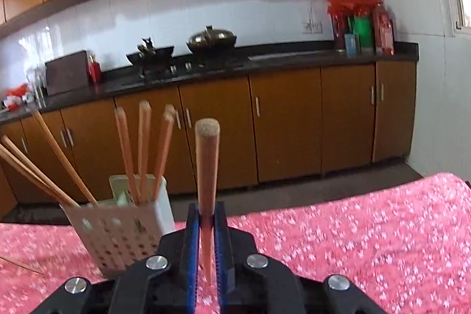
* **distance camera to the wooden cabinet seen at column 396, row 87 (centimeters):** 132.1
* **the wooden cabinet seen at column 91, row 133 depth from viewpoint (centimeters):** 149.5
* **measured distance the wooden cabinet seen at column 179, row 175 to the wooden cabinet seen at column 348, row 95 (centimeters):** 113.0
